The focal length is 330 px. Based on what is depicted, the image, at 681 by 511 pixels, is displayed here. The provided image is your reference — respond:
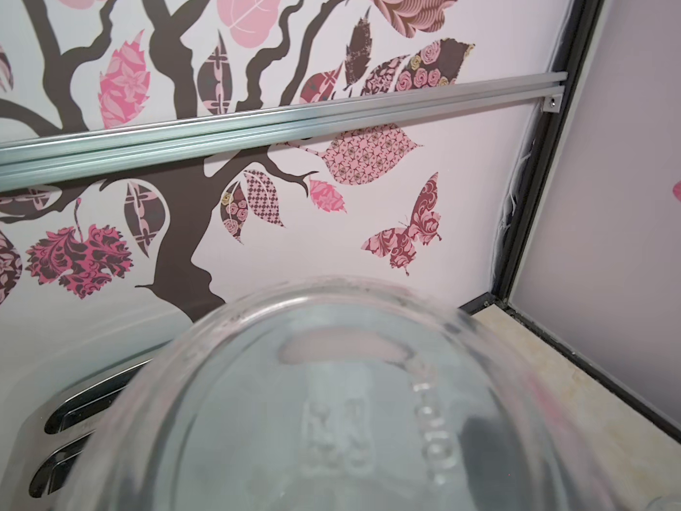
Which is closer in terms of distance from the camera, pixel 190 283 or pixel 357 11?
pixel 357 11

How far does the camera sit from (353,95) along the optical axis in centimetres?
39.9

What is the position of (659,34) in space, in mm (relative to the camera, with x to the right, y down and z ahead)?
(456, -297, 451)

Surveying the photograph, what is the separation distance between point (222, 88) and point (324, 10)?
0.136 meters

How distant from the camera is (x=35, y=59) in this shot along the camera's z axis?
0.239m

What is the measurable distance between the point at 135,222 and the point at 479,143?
540 millimetres

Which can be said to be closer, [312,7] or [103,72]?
[103,72]

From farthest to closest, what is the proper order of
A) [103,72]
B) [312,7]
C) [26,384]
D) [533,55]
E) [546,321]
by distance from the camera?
1. [546,321]
2. [533,55]
3. [26,384]
4. [312,7]
5. [103,72]

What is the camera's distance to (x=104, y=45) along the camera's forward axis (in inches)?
10.07

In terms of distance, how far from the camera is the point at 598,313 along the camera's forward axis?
0.635 m

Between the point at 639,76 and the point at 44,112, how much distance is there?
2.468ft

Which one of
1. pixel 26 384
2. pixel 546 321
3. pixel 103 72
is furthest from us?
pixel 546 321

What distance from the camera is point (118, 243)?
342 millimetres

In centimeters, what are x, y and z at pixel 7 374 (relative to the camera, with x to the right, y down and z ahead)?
(-35.4, 11.7, 34.2)

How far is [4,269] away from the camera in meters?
0.298

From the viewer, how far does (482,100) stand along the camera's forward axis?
0.452 meters

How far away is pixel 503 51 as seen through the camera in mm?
485

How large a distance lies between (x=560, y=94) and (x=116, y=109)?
25.80 inches

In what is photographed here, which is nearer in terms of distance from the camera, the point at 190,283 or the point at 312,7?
the point at 312,7

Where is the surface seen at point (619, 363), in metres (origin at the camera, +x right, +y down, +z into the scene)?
(0.519, 0.187, 0.630)

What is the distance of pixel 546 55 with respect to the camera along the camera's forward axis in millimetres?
534

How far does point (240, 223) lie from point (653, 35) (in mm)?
637

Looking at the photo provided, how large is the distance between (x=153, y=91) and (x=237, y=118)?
0.079m
